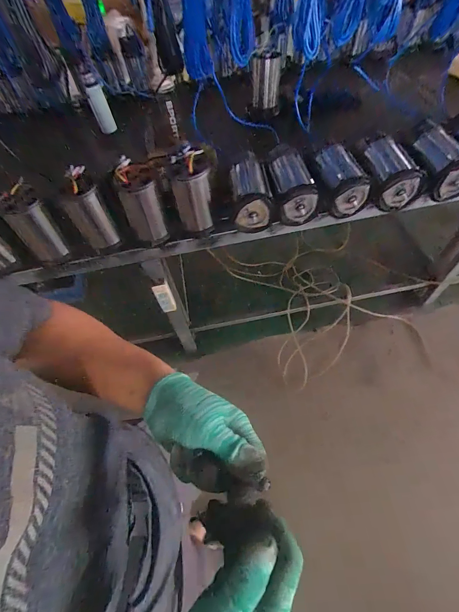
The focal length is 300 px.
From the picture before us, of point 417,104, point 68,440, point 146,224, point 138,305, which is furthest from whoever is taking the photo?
point 417,104

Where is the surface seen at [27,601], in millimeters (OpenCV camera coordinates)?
(-137, 201, 204)

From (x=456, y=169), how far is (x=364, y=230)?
0.724 metres

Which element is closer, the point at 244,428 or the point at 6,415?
the point at 6,415

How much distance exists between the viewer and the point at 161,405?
311mm

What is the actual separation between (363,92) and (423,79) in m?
0.269

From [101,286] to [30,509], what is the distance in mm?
883

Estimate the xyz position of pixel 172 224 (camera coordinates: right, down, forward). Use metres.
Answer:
(-0.169, -0.241, 0.887)

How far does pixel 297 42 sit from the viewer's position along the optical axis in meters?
1.014

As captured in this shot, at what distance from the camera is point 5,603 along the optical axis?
0.190 meters

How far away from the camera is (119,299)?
107.7 centimetres

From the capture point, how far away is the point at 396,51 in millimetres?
1219

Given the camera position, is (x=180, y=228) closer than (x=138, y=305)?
Yes

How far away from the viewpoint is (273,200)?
0.854 meters

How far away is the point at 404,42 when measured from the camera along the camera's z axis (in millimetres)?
1180

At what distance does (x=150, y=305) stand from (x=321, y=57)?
109.8 cm

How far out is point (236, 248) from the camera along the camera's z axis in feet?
5.351

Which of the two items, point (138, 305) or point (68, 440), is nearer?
point (68, 440)

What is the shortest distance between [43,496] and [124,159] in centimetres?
79.4

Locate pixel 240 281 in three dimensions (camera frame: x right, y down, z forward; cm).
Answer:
(6.0, -13.4, 160.1)

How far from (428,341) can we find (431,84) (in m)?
1.177

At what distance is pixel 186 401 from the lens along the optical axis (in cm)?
30.2

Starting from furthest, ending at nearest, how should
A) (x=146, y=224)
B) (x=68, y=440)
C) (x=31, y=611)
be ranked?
(x=146, y=224), (x=68, y=440), (x=31, y=611)
